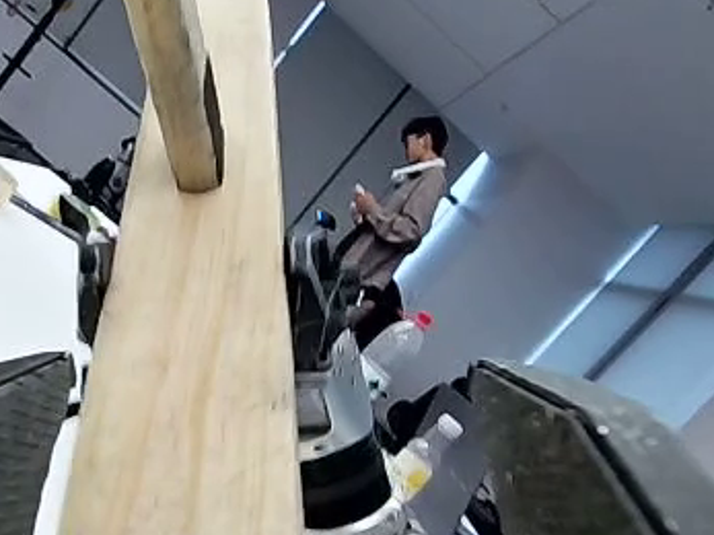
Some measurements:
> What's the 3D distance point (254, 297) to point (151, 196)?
My estimate is 0.039 m.
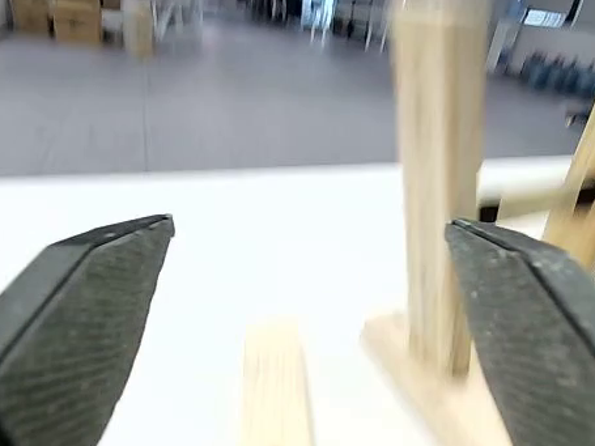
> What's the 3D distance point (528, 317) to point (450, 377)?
My estimate is 0.201 m.
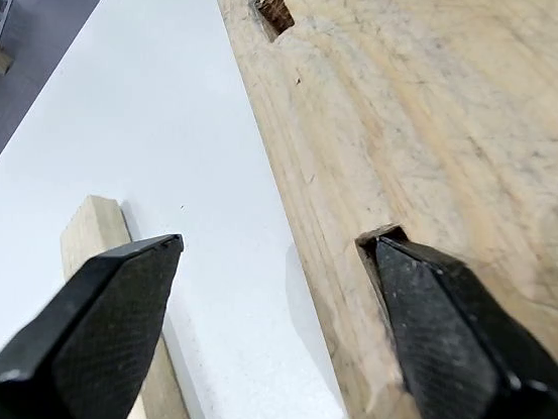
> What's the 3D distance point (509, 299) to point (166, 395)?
My estimate is 0.133 m.
